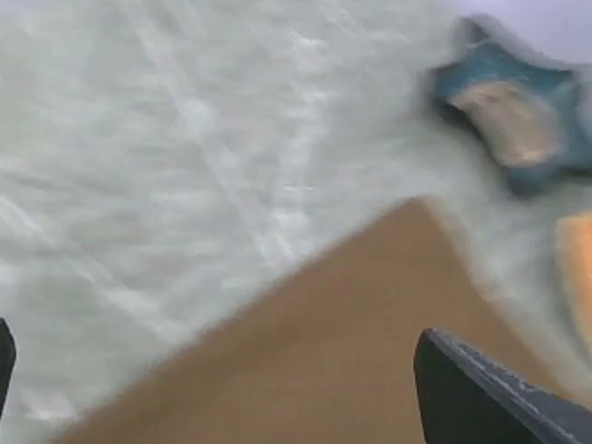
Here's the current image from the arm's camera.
The surface at 22,289 and the surface at 177,325: distance?
A: 17 centimetres
B: 10 centimetres
B
How long would a straight line from the surface at 49,401 to the surface at 183,13 be?
A: 37 centimetres
B: 14 centimetres
C: 23 centimetres
D: 9 centimetres
A
Is it the surface at 349,318 or the surface at 183,13 that's closer to the camera?
A: the surface at 349,318
B: the surface at 183,13
A
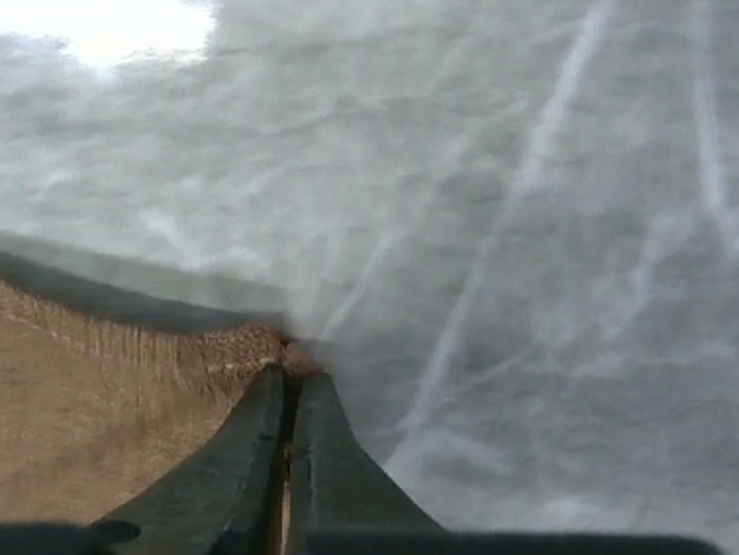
The surface at 383,493 and the surface at 549,59: distance?
A: 3 centimetres
B: 8 centimetres
C: 5 centimetres
B
How long would a straight line from the surface at 316,328 to the surface at 602,183 be?
A: 11 centimetres
B: 3 centimetres
C: 6 centimetres
C
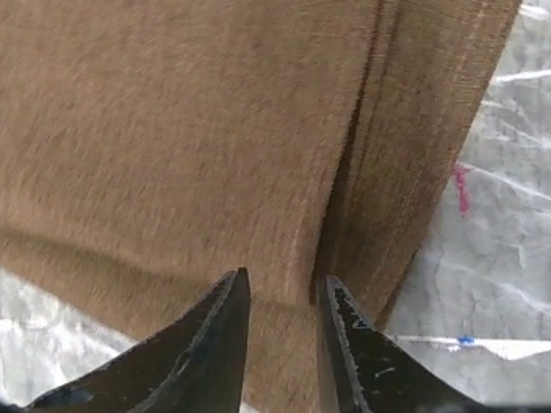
The surface at 21,216 and the surface at 450,205: distance?
A: 16 centimetres
B: 75 centimetres
C: 7 centimetres
D: 34 centimetres
A
How long would a straight line from the surface at 496,10 to the surface at 537,280 be?
A: 8 centimetres
B: 4 centimetres
C: 6 centimetres
D: 12 centimetres
A
